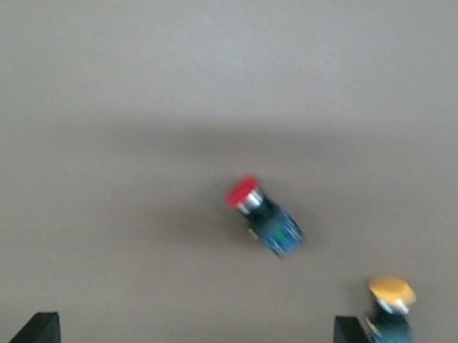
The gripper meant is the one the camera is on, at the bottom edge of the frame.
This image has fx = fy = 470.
Would the gripper still be short of the red cap at (235, 197) after advancing 20 centimetres in the direction it points?
Answer:
yes
Test item: indicate whether the red cap at (235, 197) is located left or right of the gripper.
Answer:
right
